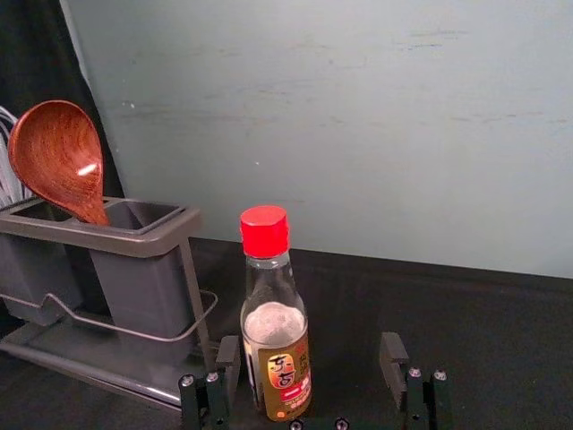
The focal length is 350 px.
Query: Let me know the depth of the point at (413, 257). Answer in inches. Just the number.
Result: 32.0
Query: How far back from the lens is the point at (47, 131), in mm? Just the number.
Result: 220
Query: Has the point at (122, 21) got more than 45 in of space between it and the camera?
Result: No.
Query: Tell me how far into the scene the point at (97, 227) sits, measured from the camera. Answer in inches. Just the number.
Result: 9.3
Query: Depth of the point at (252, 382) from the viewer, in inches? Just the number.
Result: 10.3
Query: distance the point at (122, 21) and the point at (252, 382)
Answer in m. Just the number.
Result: 0.851
